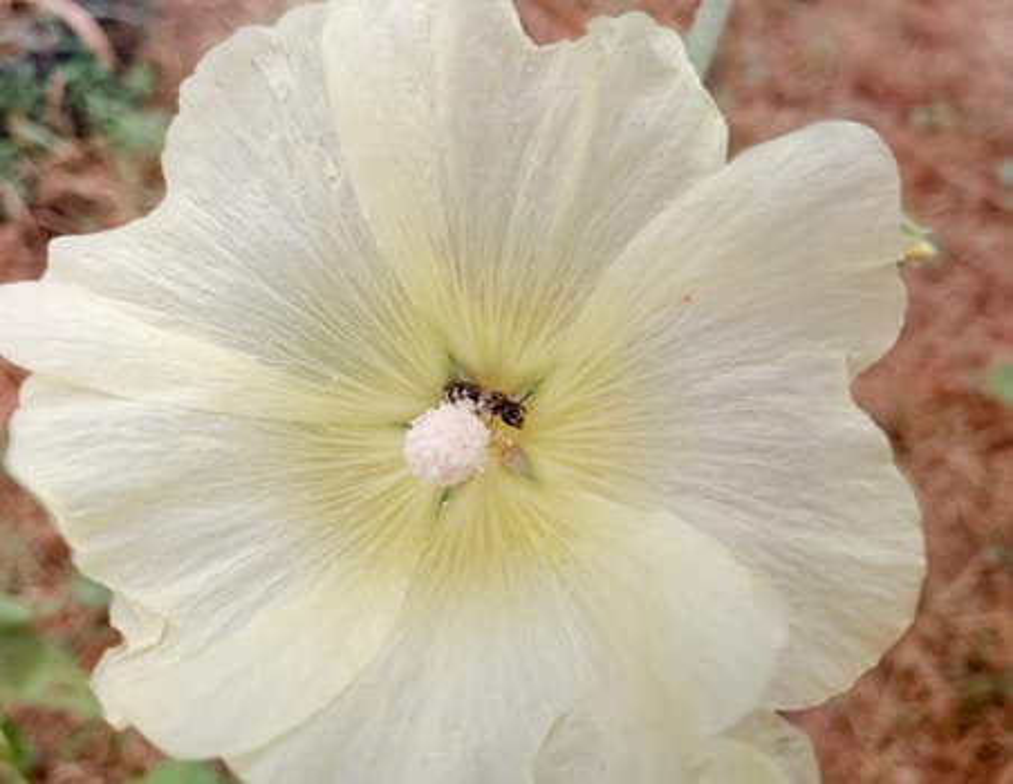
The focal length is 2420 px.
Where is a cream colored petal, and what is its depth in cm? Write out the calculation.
Location: (760, 388)
Endpoints: (729, 169), (805, 702)
Size in pixels = √((805 − 729)² + (702 − 169)²) = 538 px
Physical size ≈ 5.4 cm
Distance = focal length × physical size ÷ size in pixels = 2420 × 5.4 ÷ 538 = 24.3 cm
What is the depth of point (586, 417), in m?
0.257
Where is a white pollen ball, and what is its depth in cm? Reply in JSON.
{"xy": [447, 444], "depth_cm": 25.1}
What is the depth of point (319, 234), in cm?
25.5
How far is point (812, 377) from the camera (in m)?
0.240
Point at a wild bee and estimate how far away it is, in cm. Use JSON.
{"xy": [487, 402], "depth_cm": 26.4}
